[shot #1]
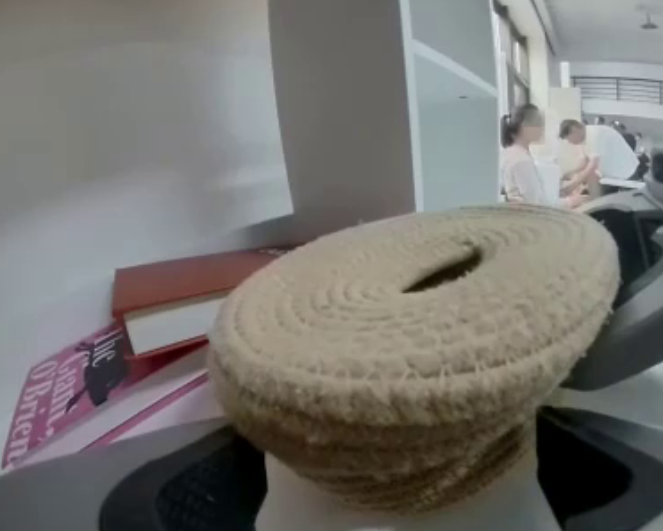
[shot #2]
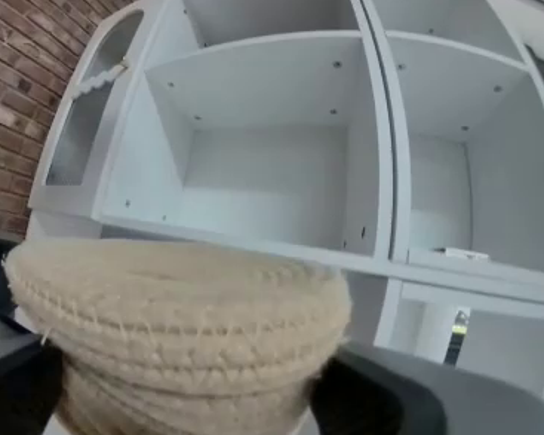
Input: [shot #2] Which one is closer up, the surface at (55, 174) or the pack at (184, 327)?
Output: The pack at (184, 327).
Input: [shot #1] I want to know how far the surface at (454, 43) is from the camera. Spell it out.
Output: Thirty-seven centimetres.
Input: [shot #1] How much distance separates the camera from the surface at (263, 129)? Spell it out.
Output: Forty-nine centimetres.
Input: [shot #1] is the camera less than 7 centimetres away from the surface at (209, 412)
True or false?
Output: False.
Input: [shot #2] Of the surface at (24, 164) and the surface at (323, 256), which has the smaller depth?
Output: The surface at (323, 256).
